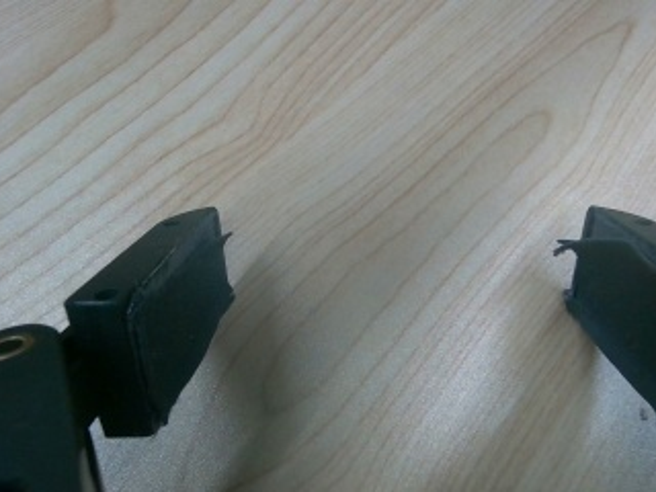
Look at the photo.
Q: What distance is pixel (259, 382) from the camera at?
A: 10 centimetres
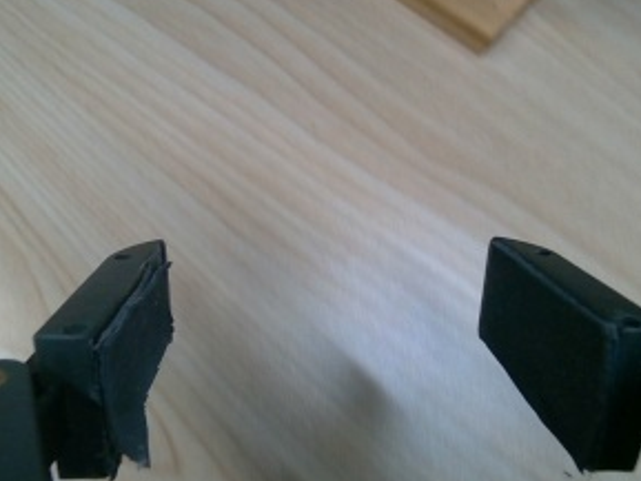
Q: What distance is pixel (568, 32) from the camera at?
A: 22 centimetres
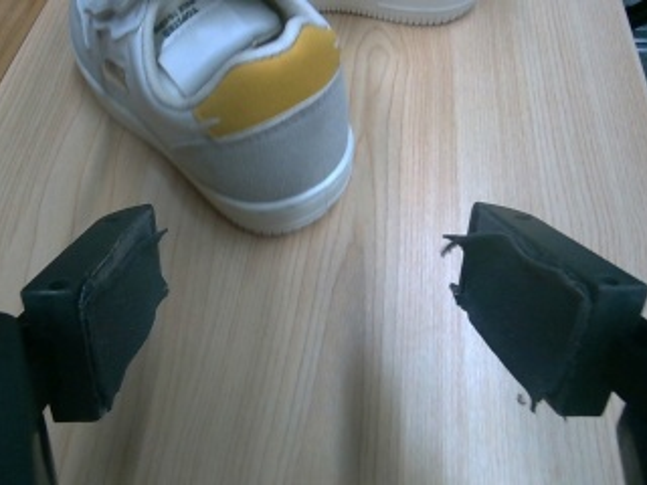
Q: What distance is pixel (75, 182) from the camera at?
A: 18 centimetres
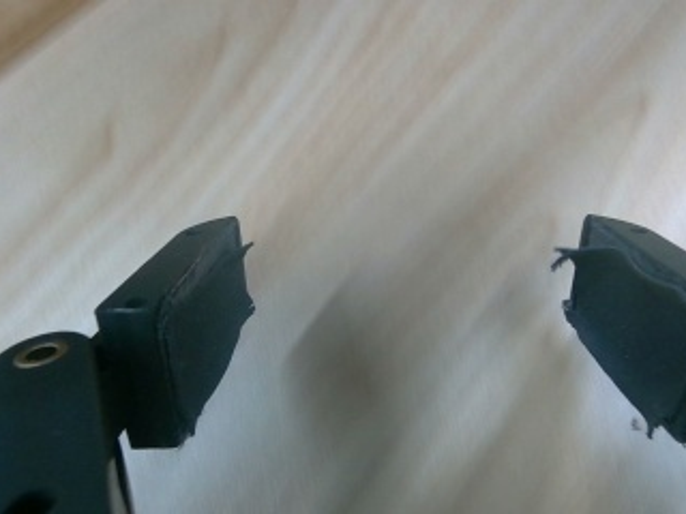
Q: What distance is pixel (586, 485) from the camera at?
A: 10 centimetres
